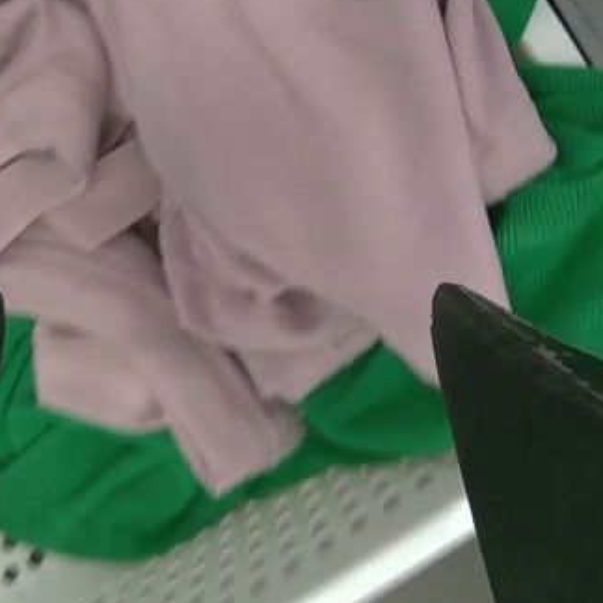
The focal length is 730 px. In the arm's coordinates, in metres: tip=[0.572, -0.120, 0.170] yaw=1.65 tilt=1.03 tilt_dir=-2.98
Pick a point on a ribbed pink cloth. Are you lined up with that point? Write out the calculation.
Ribbed pink cloth: at (190, 51)
Going straight down, the gripper lands at: (250, 305)
Offset right in the image ≈ -0.015 m
Offset up in the image ≈ 0.070 m
Image right, in the arm's axes = (cos(yaw), sin(yaw)) = (cos(1.65), sin(1.65)) = (-0.079, 0.997)
Image up, in the arm's axes = (-sin(yaw), cos(yaw)) = (-0.997, -0.079)
Move = offset right × image right + offset up × image up = -0.015 × (-0.079, 0.997) + 0.070 × (-0.997, -0.079) = (-0.069, -0.020) m
Target = tip + move = (0.572, -0.120) + (-0.069, -0.020) = (0.503, -0.140) m
Length of the move = √((-0.069)² + (-0.020)²) = 0.072 m
Lined up (within 0.02 m)? 0.072 ≥ 0.02, so no
